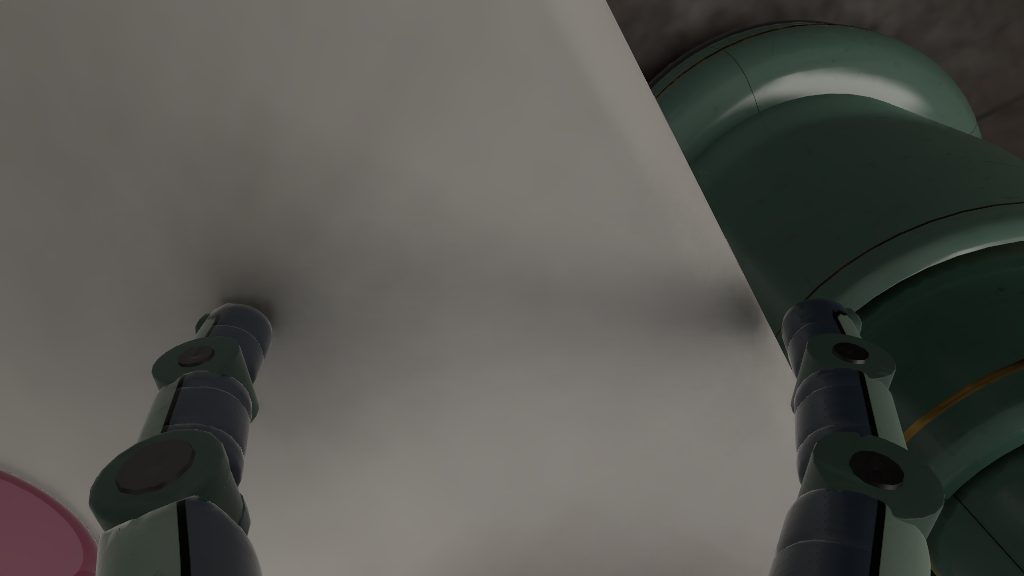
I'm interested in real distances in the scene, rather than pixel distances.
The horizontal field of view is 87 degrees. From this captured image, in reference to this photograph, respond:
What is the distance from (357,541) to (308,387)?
1.82 inches

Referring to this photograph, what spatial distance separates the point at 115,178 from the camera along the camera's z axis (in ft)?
0.281

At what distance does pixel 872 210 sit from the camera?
1.306ft

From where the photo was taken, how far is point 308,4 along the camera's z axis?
72mm

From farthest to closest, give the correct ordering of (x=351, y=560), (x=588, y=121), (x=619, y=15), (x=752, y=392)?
(x=619, y=15) → (x=351, y=560) → (x=752, y=392) → (x=588, y=121)

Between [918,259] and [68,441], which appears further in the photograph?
[918,259]

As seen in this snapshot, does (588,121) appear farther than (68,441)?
No

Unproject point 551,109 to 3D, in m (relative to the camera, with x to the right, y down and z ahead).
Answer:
(0.006, -0.026, 0.078)

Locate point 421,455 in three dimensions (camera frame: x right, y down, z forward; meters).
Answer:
(-0.019, 0.035, 0.113)

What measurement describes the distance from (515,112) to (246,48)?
0.127ft

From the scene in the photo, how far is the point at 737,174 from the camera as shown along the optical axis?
544 millimetres

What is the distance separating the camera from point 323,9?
7.3cm

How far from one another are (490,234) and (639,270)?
2.6cm

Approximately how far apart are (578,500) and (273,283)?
3.03 inches

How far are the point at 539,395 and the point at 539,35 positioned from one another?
6.3 cm

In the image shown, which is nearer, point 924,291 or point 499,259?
point 499,259

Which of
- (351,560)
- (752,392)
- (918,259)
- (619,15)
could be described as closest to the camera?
(752,392)

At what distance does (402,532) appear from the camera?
0.410ft

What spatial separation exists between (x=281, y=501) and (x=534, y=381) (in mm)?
67

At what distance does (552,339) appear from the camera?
9.7 centimetres

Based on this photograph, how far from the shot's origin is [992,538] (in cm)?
28.8

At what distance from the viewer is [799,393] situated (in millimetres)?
72

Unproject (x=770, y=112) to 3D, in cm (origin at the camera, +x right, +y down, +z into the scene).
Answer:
(28.5, -19.4, 59.4)
